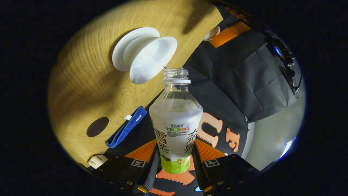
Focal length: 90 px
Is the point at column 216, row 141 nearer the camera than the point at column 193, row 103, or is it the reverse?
Should be the point at column 193, row 103.
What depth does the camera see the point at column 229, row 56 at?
Its depth is about 64.6 centimetres.
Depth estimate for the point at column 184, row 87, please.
Close to 7.9 centimetres.
